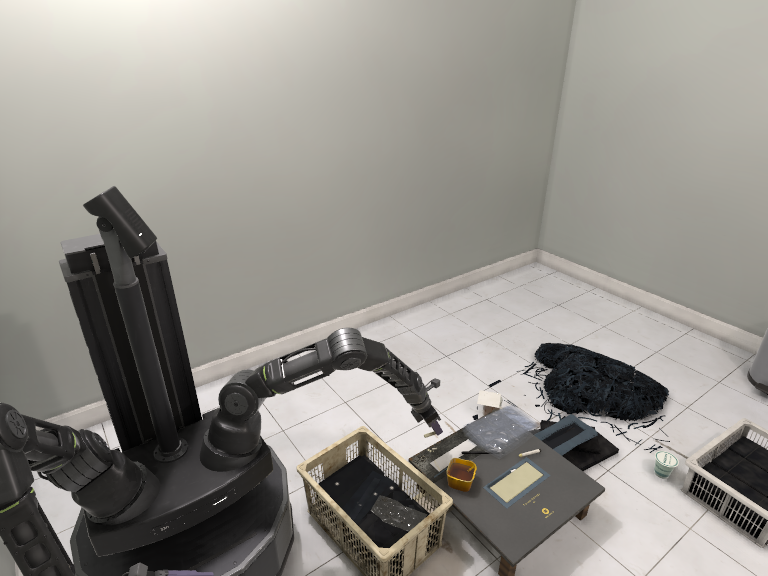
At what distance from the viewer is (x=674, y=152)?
2.588 metres

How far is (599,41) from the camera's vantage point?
2.749 m

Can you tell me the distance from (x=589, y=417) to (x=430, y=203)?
1.340 metres

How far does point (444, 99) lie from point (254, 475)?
1983 millimetres

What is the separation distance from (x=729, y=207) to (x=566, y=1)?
1412mm

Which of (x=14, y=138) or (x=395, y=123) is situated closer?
(x=14, y=138)

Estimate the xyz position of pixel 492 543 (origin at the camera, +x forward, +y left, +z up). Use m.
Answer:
(1.445, -0.316, -0.745)

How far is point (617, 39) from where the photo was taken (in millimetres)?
2668

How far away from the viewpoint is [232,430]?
130.1cm

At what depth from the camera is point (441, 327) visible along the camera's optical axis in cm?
274.9

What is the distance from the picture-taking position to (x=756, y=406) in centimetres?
217.7

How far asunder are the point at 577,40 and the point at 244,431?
2.794 meters

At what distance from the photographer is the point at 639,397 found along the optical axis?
213.2 centimetres

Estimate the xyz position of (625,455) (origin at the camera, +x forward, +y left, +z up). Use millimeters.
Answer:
(1926, -938, -651)

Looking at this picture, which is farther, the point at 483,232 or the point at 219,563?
the point at 483,232

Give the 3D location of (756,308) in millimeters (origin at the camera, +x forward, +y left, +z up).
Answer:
(2473, -1858, -102)

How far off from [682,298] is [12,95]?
313.2cm

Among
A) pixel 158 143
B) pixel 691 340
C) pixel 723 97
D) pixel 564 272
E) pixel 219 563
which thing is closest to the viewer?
pixel 219 563

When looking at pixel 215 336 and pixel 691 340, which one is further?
pixel 691 340

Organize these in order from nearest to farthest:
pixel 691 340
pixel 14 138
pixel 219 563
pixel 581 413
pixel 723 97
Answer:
pixel 219 563 → pixel 14 138 → pixel 581 413 → pixel 723 97 → pixel 691 340

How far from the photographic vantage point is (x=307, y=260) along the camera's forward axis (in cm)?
239.6

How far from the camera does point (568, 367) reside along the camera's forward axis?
229.7cm

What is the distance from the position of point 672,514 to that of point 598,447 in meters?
0.312
